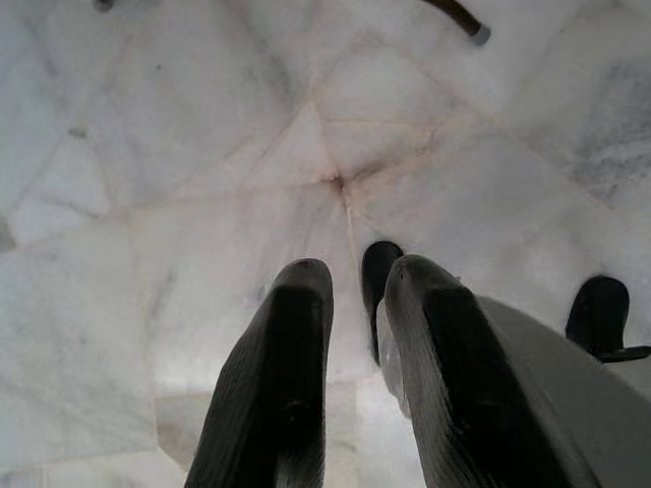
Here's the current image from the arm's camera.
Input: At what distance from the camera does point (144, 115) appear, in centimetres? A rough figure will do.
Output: 71cm
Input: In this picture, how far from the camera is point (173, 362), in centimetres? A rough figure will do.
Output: 70cm
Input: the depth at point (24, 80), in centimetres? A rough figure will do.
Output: 75cm
